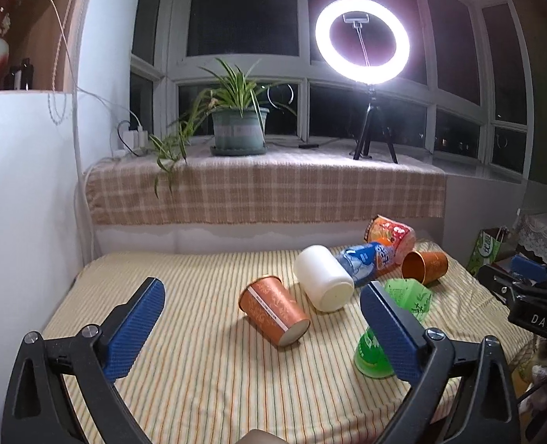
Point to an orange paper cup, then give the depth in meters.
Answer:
(274, 316), 0.275 meters

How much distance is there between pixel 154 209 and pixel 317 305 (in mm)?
378

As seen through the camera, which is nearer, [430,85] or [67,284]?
[67,284]

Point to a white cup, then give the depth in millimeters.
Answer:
(324, 277), 332 millimeters

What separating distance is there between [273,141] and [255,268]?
0.831 m

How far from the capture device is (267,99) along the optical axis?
3.669 feet

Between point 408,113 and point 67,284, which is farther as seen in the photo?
point 408,113

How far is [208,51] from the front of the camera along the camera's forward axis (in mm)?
954

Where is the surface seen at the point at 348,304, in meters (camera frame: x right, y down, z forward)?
(0.123, 0.135, 0.362)

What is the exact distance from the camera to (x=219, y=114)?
0.514 metres

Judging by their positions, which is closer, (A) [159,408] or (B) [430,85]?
(A) [159,408]

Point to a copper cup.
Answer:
(425, 266)

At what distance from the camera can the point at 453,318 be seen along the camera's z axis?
0.295 metres

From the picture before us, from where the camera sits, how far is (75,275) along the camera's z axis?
0.395 meters

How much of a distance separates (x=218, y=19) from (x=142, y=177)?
1.046 meters

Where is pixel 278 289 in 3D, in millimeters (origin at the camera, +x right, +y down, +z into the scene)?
(7, 89, 310)

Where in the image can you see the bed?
[189,377]

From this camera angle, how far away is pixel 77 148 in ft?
1.284

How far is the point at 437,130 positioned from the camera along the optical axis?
4.091ft

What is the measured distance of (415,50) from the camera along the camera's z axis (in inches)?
40.84

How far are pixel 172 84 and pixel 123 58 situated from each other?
48.7 centimetres
